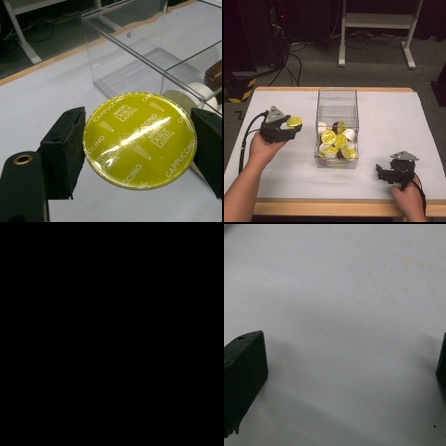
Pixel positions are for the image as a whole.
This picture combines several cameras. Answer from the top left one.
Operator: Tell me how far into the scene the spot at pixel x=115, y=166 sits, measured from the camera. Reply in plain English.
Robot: Looking through the camera, the spot at pixel x=115, y=166 is about 8.7 cm away.
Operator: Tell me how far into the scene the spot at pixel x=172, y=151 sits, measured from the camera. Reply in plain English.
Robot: Looking through the camera, the spot at pixel x=172, y=151 is about 8.8 cm away.
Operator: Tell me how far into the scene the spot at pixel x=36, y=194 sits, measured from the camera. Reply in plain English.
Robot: Looking through the camera, the spot at pixel x=36, y=194 is about 5.4 cm away.
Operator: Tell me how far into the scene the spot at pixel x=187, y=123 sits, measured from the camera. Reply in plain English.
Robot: Looking through the camera, the spot at pixel x=187, y=123 is about 9.4 cm away.
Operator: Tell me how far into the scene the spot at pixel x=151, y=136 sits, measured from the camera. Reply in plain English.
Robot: Looking through the camera, the spot at pixel x=151, y=136 is about 9.3 cm away.
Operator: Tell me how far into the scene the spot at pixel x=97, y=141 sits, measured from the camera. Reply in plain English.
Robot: Looking through the camera, the spot at pixel x=97, y=141 is about 9.4 cm away.
